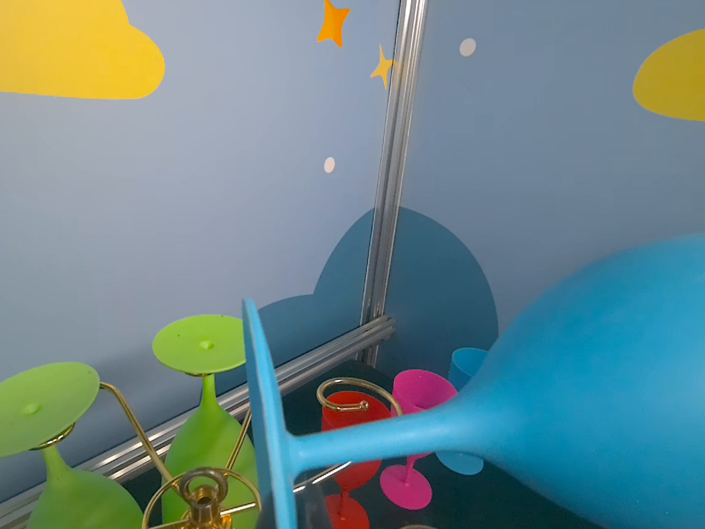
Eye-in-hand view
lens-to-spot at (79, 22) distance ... 0.359 m
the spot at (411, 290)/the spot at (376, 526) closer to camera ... the spot at (376, 526)
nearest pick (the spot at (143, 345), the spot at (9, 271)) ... the spot at (9, 271)
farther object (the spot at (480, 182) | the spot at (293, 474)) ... the spot at (480, 182)
